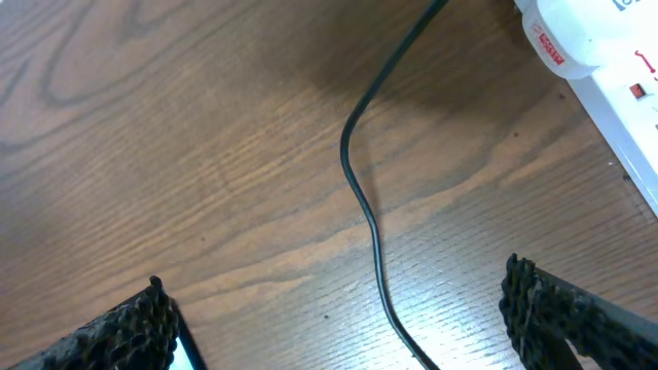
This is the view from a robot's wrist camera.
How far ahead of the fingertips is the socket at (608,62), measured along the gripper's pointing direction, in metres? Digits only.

0.085

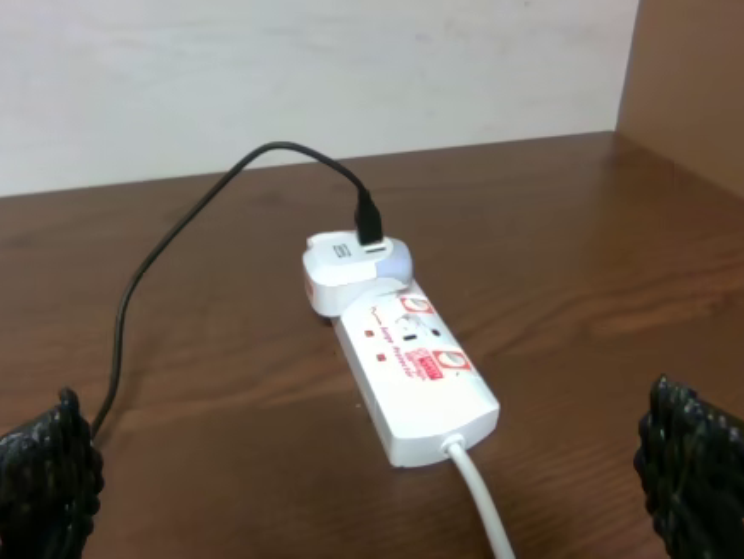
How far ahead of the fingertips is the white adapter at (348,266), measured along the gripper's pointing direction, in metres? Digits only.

0.237

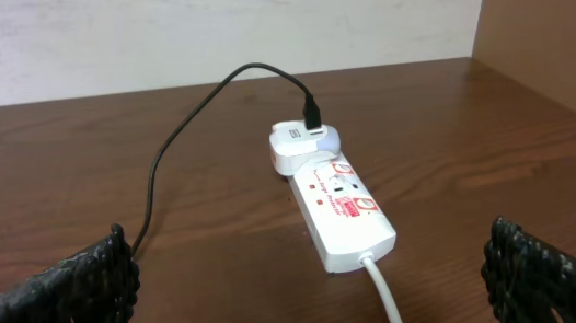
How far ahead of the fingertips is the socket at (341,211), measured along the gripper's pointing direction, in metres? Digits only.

0.178

